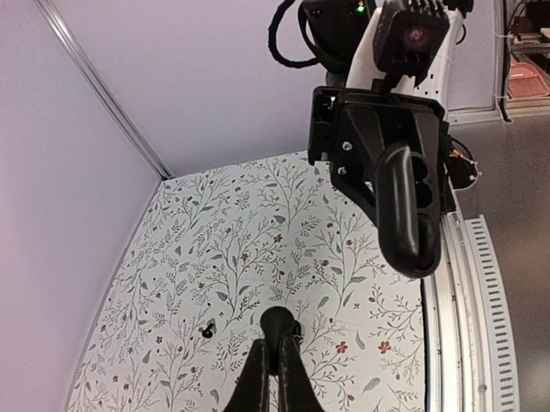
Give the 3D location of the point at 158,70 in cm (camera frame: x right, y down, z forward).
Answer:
(-29.5, -34.1, 66.9)

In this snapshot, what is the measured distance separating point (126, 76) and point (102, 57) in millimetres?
94

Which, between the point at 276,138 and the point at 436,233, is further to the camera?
the point at 276,138

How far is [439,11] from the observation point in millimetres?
112

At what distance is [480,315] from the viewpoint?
1.068 feet

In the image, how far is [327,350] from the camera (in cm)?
38.9

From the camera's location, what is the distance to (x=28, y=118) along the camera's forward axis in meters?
0.510

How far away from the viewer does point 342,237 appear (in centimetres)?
51.6

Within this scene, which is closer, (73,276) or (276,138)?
(73,276)

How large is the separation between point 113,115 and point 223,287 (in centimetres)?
61.5

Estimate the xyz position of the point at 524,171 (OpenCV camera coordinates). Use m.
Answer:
(0.502, -0.062, 0.432)

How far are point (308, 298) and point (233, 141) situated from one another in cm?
51.3

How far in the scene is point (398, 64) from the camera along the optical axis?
0.487ft

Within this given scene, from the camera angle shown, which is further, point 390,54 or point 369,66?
point 369,66

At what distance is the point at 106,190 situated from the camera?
2.386 ft

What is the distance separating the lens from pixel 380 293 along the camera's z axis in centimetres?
41.8

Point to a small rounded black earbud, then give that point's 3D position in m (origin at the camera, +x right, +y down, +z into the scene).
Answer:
(280, 326), at (0.003, 0.043, 0.096)

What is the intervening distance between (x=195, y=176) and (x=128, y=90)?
1.065 feet
